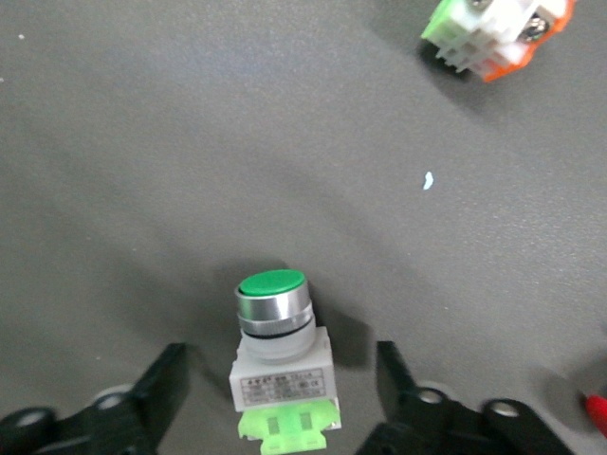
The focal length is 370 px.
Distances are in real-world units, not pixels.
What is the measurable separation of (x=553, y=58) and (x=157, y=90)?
148 mm

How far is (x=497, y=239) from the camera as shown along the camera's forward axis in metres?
0.149

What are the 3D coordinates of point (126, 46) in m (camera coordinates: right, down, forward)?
(-0.065, -0.067, 0.132)

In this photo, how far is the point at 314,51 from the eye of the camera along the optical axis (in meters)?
0.134

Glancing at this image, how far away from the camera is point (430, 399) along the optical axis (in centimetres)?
10.7

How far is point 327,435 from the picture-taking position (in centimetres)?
16.5

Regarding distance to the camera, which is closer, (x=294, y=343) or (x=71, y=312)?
(x=294, y=343)

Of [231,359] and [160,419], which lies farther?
[231,359]

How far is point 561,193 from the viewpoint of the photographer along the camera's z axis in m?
0.146

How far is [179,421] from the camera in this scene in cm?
16.2

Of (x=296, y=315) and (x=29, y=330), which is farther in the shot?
(x=29, y=330)

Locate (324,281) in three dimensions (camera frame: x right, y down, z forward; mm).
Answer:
(8, 20, 151)

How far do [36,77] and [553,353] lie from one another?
23.5cm

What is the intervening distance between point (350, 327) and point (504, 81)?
113 mm

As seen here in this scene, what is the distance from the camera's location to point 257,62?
134 millimetres

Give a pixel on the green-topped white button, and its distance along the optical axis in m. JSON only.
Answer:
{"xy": [282, 354], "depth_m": 0.128}

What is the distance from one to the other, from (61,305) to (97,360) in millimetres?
28

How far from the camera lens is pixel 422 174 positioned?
0.471 feet
